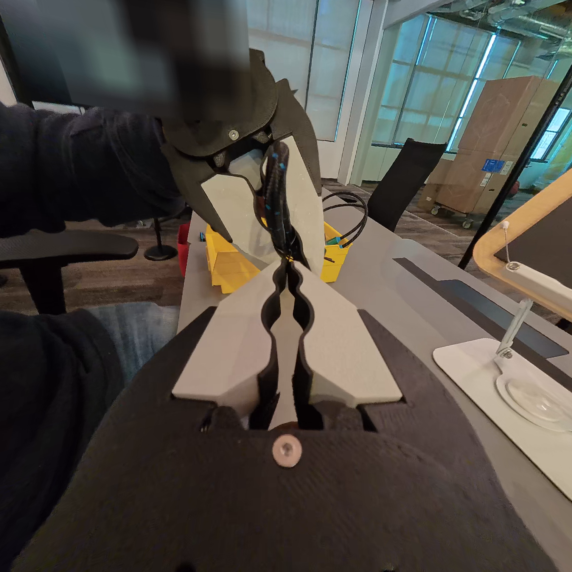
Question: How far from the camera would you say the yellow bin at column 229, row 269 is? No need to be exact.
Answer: 46 centimeters

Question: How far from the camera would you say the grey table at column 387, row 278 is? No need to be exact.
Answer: 62 centimeters

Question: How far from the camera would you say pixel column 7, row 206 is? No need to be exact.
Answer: 24 centimeters

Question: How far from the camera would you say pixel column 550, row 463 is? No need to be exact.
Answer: 28 centimeters

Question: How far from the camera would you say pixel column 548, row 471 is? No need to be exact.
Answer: 27 centimeters

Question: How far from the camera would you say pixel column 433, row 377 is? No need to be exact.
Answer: 7 centimeters

